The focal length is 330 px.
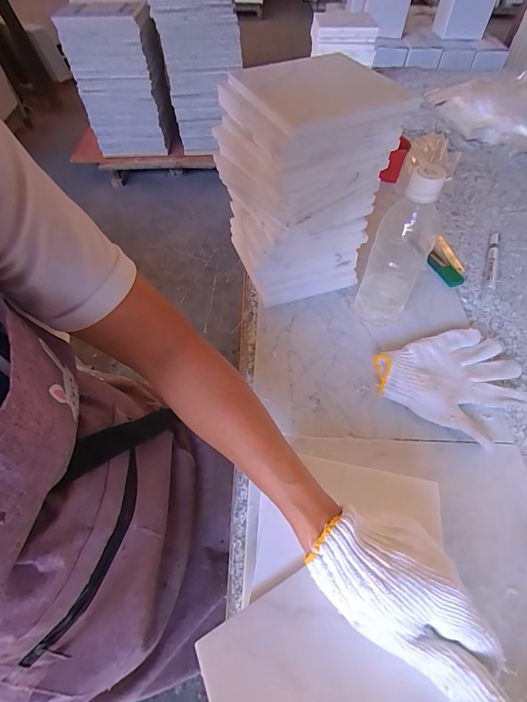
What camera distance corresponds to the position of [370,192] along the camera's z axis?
0.434 m

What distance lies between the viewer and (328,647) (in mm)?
225

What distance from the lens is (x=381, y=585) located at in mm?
207

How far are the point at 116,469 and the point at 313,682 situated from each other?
0.752ft

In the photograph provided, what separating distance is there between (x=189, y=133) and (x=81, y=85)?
545 mm

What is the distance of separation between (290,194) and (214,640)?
1.288 ft

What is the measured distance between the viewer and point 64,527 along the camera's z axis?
0.275 metres

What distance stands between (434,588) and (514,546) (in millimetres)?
190

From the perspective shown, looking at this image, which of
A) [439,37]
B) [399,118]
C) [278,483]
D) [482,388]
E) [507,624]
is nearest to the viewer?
[278,483]

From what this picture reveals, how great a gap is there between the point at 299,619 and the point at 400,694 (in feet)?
0.231

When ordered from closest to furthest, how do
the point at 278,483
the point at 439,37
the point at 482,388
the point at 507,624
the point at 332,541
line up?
the point at 332,541 < the point at 278,483 < the point at 507,624 < the point at 482,388 < the point at 439,37

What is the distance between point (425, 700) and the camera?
195 mm

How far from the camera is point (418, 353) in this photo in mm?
420

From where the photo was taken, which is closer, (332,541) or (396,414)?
(332,541)

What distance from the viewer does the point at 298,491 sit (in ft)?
0.797

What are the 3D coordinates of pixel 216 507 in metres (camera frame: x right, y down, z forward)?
(-0.067, 0.226, 0.475)

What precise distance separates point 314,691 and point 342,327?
368 mm

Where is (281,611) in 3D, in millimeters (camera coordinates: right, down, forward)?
(14, 193, 245)

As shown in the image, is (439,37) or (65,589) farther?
(439,37)

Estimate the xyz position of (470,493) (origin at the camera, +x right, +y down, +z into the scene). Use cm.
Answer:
(21.8, 15.0, 34.7)

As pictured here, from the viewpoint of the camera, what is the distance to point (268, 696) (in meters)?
0.213

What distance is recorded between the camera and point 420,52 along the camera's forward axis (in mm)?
1670

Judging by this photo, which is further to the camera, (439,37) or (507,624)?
(439,37)
